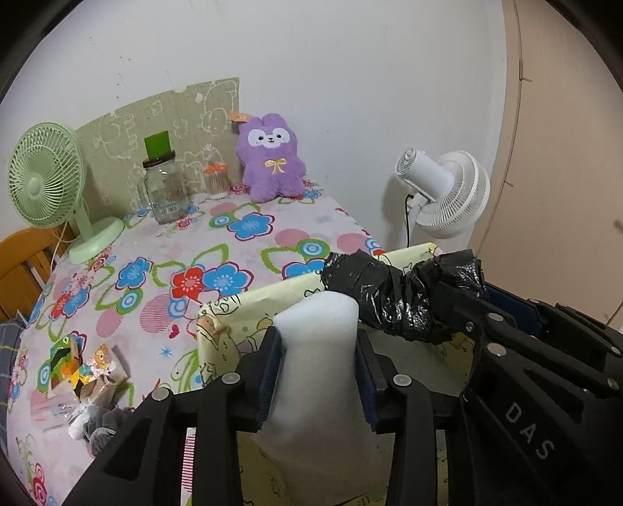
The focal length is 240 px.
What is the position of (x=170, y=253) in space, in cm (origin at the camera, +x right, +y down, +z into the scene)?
(-23.3, -3.0, 34.0)

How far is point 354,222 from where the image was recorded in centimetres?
40.6

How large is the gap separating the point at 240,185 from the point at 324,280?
500mm

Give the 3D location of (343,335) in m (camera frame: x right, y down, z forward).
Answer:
(0.012, 0.026, 0.094)

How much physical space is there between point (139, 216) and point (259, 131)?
348 mm

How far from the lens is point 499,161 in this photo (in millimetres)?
731

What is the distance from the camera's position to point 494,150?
76.1 cm

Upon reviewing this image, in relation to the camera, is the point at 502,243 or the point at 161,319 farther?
the point at 502,243

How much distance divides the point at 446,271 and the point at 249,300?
115mm

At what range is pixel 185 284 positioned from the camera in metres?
0.286

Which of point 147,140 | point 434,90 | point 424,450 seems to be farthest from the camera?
point 434,90

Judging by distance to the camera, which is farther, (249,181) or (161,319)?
(249,181)

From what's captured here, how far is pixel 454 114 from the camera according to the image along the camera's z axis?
61.1 centimetres

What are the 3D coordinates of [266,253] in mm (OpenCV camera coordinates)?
(-68, -26, 337)

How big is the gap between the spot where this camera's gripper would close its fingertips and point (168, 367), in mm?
173

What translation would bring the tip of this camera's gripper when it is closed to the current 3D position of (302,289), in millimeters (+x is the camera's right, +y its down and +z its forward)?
(-7, -23, 25)

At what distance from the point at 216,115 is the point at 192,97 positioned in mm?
79

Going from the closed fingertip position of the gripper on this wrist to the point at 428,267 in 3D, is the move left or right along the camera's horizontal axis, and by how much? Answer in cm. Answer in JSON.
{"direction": "right", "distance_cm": 6.3}

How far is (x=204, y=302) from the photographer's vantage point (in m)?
0.265

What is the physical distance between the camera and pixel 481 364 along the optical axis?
0.053 meters

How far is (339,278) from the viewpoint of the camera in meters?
0.143

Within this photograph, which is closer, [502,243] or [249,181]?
[249,181]

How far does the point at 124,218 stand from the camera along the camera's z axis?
0.461 metres

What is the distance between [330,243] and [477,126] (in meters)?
0.885

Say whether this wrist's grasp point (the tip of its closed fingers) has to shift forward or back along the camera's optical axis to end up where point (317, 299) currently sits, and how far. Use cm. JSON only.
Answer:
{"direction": "back", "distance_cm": 2.3}

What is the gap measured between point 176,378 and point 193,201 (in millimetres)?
431

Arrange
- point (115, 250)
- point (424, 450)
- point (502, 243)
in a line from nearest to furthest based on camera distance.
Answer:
point (424, 450) < point (115, 250) < point (502, 243)
